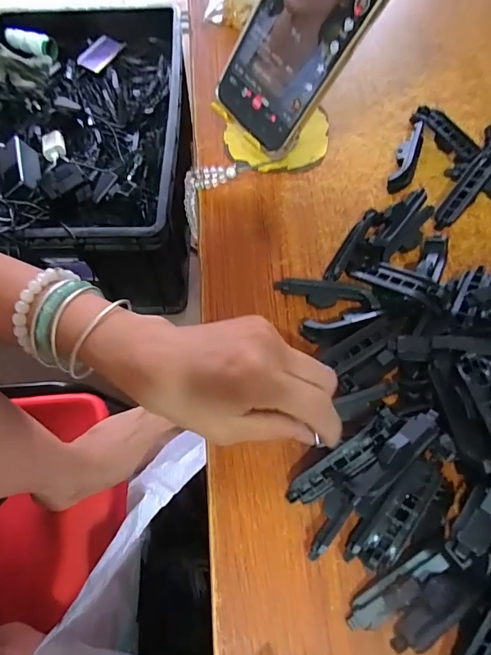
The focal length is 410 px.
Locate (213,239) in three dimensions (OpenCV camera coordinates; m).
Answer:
(-0.027, -0.070, 0.340)

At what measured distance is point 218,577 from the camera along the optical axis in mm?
239

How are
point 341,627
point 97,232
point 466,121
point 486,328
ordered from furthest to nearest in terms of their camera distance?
point 97,232
point 466,121
point 486,328
point 341,627

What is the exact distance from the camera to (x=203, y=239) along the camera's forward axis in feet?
1.12

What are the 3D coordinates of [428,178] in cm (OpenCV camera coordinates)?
(15.6, -12.6, 37.0)

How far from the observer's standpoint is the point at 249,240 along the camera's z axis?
33.7 centimetres

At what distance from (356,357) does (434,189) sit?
18.4 cm

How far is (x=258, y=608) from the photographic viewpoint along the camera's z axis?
0.762 ft

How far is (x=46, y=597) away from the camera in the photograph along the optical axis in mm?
399

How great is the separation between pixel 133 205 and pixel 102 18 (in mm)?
495

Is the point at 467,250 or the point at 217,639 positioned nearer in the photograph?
the point at 217,639

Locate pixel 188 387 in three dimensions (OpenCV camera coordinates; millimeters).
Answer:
(-29, 31, 205)

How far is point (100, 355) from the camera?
230mm

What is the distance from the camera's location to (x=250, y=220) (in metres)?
0.34

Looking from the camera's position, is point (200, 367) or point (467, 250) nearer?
point (200, 367)

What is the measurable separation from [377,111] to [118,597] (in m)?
0.54

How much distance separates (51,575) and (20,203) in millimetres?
572

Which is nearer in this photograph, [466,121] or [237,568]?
[237,568]

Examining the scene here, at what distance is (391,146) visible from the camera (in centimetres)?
38.0

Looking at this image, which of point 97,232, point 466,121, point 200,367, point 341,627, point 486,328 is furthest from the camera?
point 97,232

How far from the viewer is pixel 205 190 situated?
0.36 m

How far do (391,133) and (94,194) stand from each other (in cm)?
55.4

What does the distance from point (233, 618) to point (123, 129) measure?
2.876 feet
